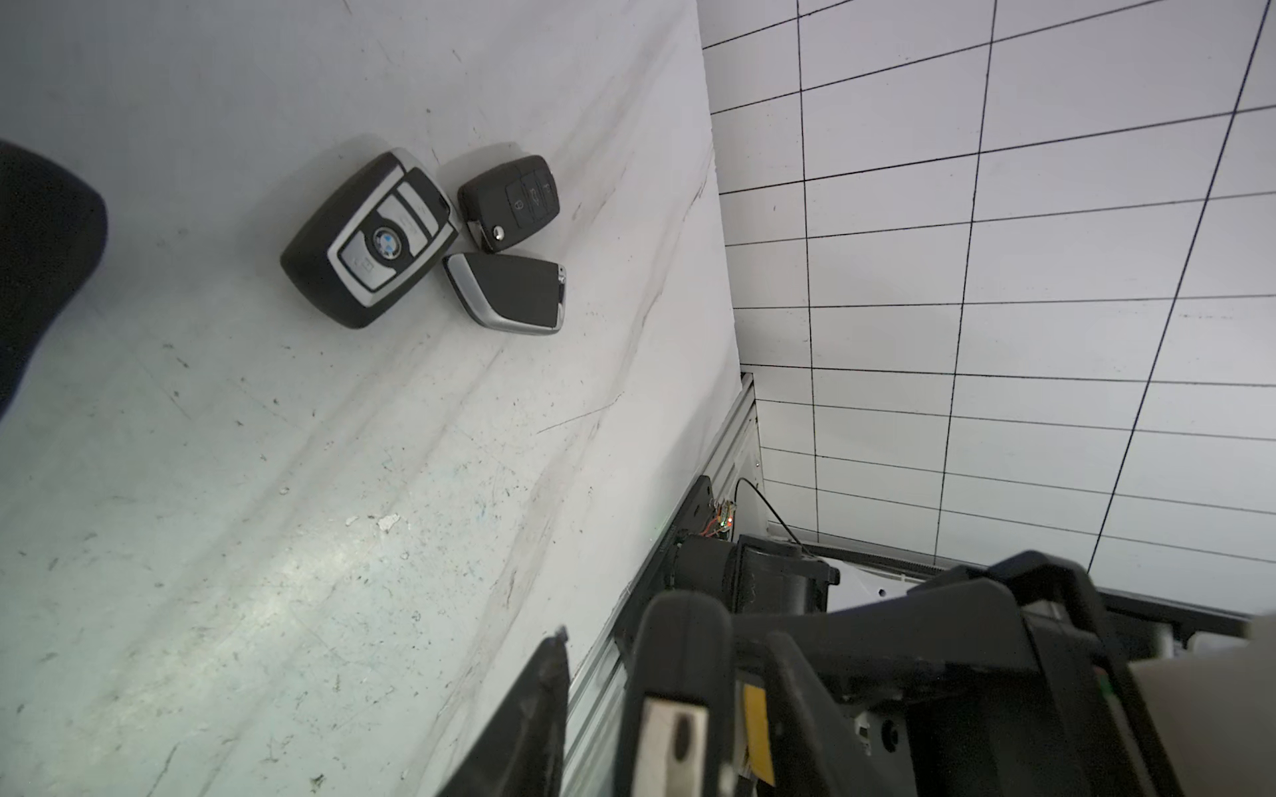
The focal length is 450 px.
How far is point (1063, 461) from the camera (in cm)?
54.1
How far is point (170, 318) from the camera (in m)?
0.14
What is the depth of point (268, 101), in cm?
15.3
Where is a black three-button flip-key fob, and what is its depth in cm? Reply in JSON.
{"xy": [507, 197], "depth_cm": 22.8}
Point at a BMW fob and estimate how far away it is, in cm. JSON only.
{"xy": [379, 234], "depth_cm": 17.1}
